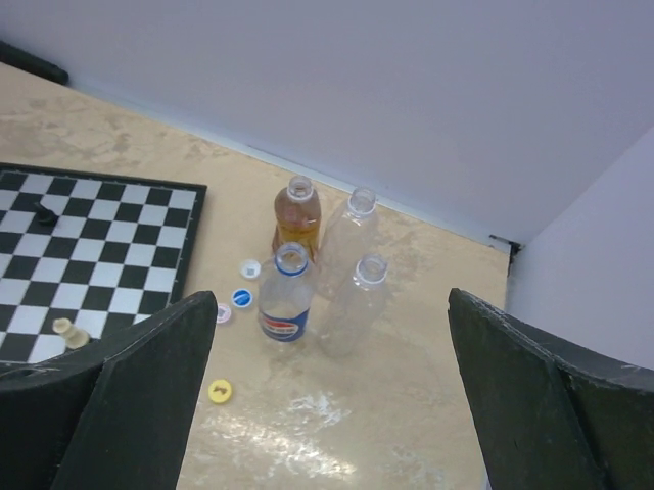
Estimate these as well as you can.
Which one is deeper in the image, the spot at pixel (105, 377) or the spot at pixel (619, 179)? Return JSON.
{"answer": "spot at pixel (619, 179)"}
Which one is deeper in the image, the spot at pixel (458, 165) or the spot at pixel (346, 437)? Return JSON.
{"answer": "spot at pixel (458, 165)"}
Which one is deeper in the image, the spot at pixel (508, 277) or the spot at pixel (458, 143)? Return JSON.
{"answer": "spot at pixel (508, 277)"}
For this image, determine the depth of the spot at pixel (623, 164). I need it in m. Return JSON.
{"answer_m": 0.528}
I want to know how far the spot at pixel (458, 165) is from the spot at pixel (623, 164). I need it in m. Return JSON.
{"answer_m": 0.221}
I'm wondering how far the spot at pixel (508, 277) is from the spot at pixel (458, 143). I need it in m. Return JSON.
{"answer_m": 0.267}
